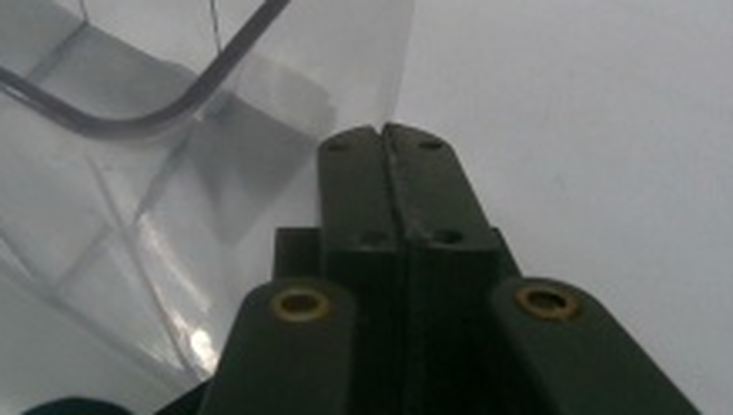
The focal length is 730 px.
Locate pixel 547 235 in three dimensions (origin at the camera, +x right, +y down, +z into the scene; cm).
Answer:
(3.7, 0.5, 15.3)

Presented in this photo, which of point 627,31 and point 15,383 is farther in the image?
point 627,31

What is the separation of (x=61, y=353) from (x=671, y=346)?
114 mm

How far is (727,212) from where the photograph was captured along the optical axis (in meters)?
0.160

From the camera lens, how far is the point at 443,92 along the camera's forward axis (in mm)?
171

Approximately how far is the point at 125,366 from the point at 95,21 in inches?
3.62

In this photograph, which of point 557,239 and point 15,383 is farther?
point 557,239

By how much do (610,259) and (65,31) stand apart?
0.453 feet

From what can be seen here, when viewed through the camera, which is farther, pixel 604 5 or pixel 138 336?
pixel 604 5

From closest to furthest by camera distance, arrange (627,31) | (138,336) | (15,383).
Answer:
1. (138,336)
2. (15,383)
3. (627,31)

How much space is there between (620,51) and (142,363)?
0.434 feet

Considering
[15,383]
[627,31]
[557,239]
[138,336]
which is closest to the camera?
[138,336]

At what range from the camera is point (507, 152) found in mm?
163

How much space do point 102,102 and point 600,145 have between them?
11.5 centimetres

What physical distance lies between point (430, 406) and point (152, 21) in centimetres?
13.7

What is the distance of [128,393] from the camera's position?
0.127m

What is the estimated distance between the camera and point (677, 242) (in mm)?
155

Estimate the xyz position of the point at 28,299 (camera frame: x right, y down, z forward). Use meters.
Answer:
(-0.066, 0.018, 0.139)

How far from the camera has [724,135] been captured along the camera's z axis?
170mm

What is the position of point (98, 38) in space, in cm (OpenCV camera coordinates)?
(-6.7, -4.3, 17.6)

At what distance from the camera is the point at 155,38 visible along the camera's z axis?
0.178 m

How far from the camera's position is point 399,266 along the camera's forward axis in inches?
3.12

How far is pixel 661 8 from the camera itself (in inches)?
7.46
